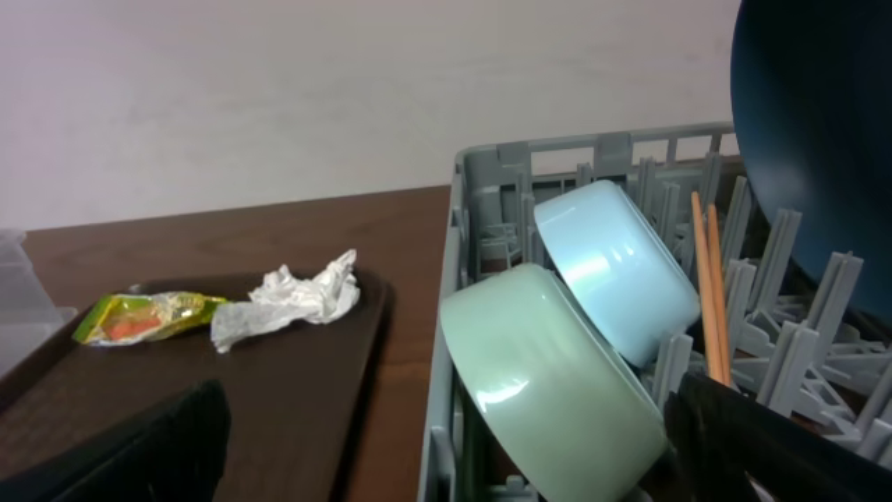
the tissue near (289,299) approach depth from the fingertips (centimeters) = 26.3
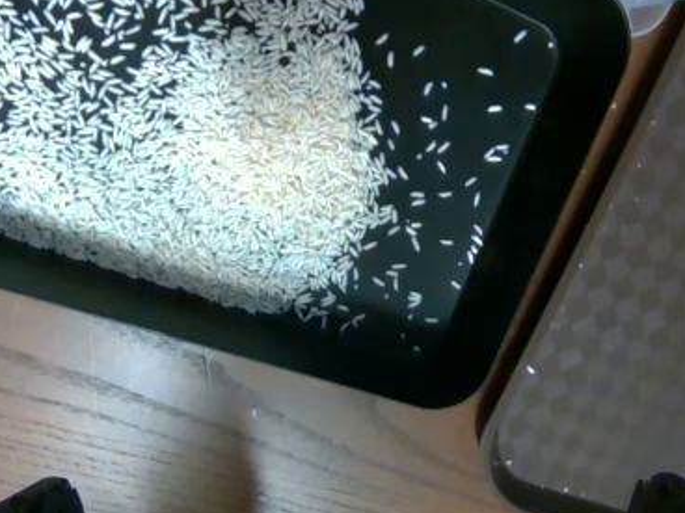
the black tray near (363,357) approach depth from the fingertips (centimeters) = 18.3
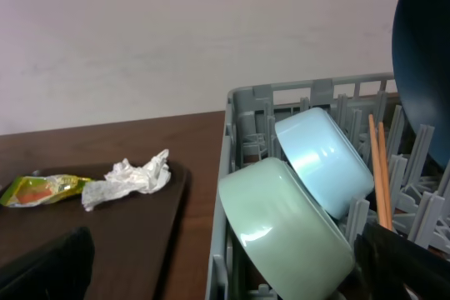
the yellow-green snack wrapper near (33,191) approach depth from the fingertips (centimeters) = 26.8
